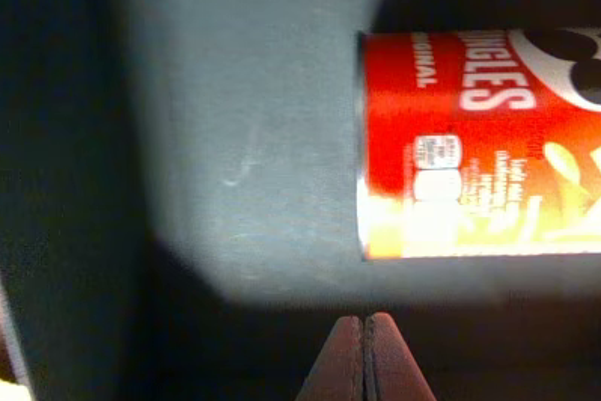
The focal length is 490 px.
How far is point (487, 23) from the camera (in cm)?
17.6
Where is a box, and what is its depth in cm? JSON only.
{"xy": [142, 30], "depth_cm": 17.6}
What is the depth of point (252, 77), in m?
0.182
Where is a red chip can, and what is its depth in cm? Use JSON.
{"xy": [577, 139], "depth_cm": 11.7}
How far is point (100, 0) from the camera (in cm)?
16.8
